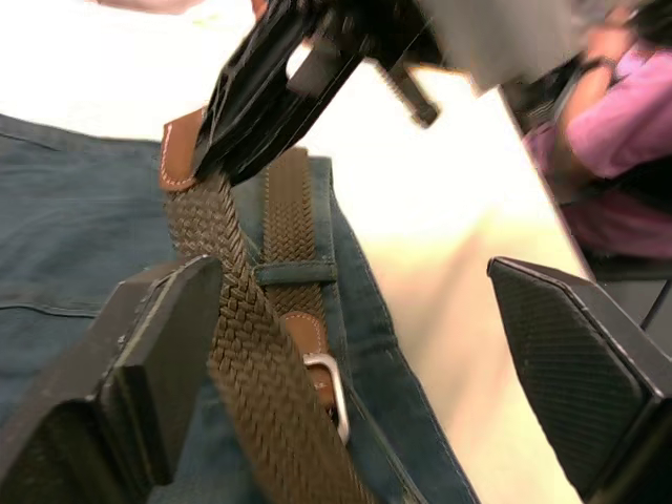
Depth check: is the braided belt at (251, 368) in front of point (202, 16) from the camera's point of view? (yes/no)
yes
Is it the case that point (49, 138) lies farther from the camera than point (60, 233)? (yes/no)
yes
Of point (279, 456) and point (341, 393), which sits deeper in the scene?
point (341, 393)
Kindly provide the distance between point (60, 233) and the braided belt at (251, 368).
18.7 centimeters
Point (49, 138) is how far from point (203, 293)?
31.7 centimeters
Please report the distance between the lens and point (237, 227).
15.7 centimeters
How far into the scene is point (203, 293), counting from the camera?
8.7 centimeters
